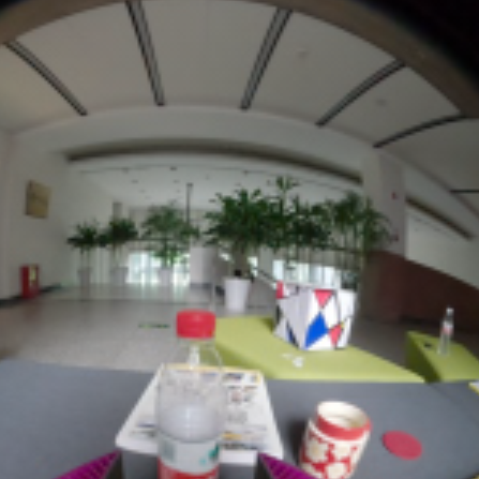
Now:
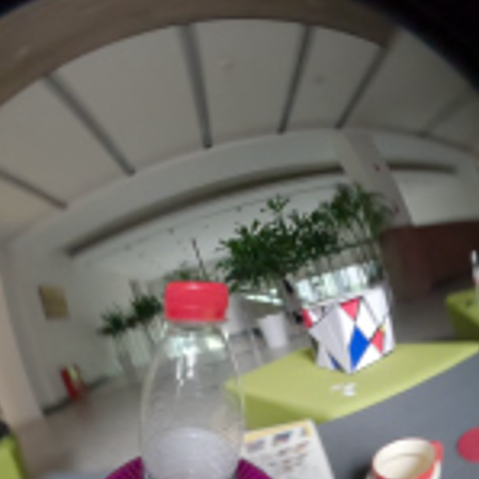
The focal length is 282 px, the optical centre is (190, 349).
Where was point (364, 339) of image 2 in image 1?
[324, 327]
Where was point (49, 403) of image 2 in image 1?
[2, 296]
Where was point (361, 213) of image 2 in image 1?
[360, 226]
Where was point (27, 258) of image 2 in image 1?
[28, 152]
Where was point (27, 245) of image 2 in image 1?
[33, 140]
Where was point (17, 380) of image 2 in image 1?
out of view
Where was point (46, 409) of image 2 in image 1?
out of view
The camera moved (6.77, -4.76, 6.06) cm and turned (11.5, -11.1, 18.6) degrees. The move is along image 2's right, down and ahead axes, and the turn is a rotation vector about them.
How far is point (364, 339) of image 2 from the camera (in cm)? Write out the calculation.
In image 1: (324, 327)
Lens distortion: too large to triangulate
Depth ≈ 71.1 cm
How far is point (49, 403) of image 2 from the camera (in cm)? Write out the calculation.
In image 1: (2, 296)
Lens distortion: too large to triangulate
Depth ≈ 422.8 cm
